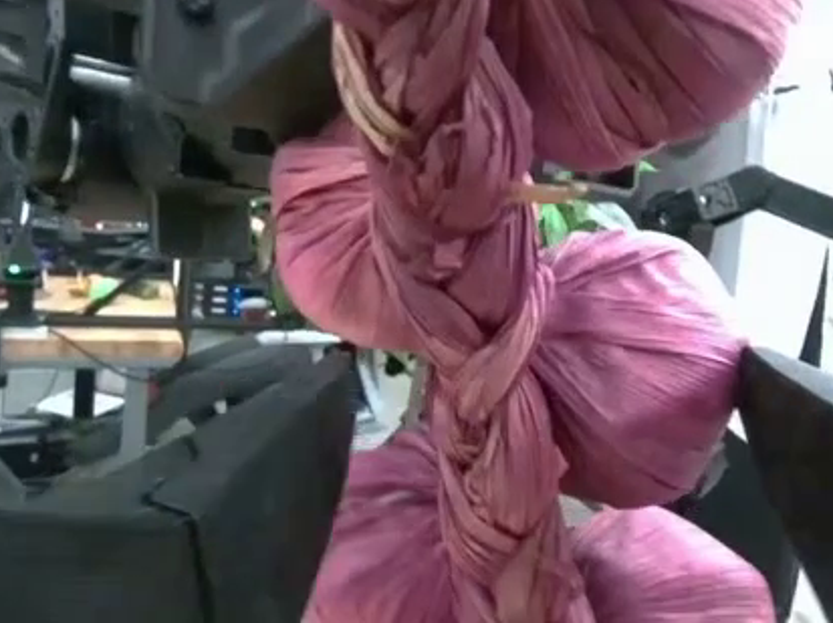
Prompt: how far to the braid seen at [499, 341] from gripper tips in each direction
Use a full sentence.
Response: The displacement from the fingertips to the braid seen at [499, 341] in the end-effector frame is 0.8 centimeters to the left, 1.4 centimeters up and 1.4 centimeters back.

